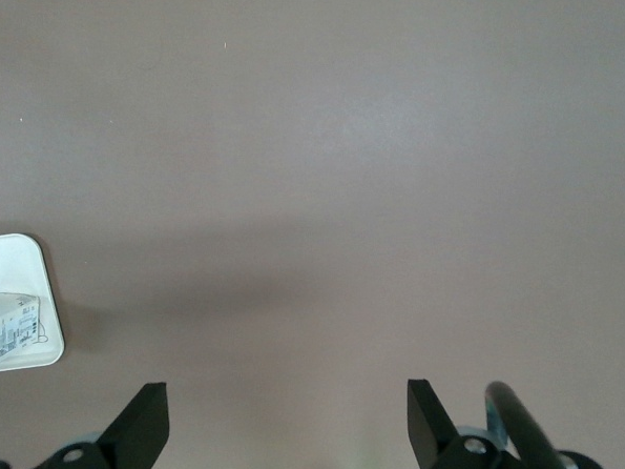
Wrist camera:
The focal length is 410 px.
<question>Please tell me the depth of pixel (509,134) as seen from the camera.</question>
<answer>23.8 in.</answer>
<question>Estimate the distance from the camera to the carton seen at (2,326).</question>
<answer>22.3 in.</answer>
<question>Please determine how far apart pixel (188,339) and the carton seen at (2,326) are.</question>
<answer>10.0 in.</answer>
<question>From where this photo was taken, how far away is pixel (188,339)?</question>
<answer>26.0 in.</answer>
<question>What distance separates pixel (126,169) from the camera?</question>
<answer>24.3 in.</answer>
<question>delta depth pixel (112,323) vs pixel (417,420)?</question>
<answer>20.6 in.</answer>
